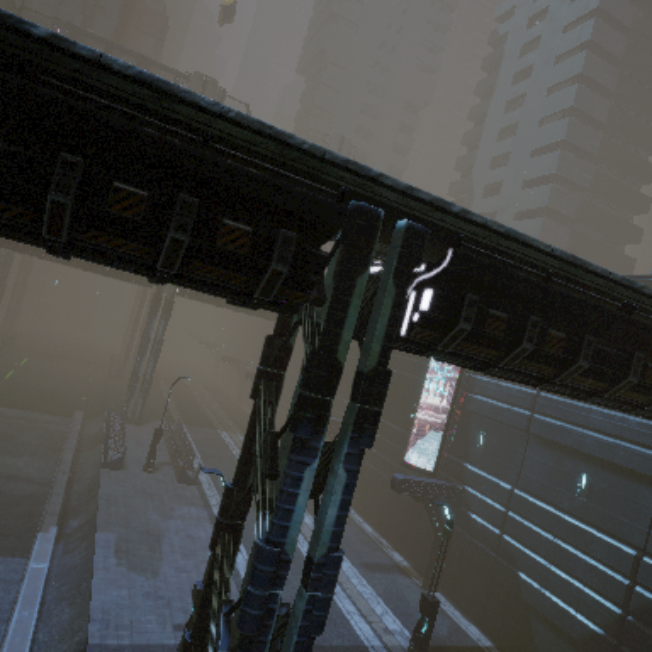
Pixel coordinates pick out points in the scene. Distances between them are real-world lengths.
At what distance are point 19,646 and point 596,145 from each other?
51.4 meters

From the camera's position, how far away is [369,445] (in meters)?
8.52

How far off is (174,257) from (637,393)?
9133 mm

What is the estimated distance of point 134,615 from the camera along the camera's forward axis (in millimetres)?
17363

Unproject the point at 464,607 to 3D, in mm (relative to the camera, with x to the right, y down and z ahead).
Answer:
(6041, 12123, 22939)

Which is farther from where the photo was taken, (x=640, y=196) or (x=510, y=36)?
(x=510, y=36)

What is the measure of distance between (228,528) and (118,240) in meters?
6.12

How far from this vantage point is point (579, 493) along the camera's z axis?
19.0 m

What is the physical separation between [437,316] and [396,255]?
1.33 m

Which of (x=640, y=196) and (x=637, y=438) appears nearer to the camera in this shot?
(x=637, y=438)

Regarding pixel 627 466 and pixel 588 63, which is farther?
pixel 588 63

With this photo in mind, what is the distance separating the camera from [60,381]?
184ft

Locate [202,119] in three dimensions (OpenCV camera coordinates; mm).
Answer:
(-1469, -2510, 6765)

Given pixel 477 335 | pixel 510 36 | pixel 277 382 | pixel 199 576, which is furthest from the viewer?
pixel 510 36

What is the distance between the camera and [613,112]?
47161 millimetres

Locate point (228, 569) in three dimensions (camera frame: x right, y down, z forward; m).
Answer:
(-1.77, 4.53, 10.19)

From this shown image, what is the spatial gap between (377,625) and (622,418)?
11712 mm

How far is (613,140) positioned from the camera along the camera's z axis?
49135 millimetres

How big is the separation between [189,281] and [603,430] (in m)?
16.5

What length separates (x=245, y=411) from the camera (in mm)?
58982

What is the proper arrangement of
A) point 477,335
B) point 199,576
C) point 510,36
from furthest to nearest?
point 510,36 → point 199,576 → point 477,335

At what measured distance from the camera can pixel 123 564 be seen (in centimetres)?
2035

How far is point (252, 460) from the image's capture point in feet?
34.8
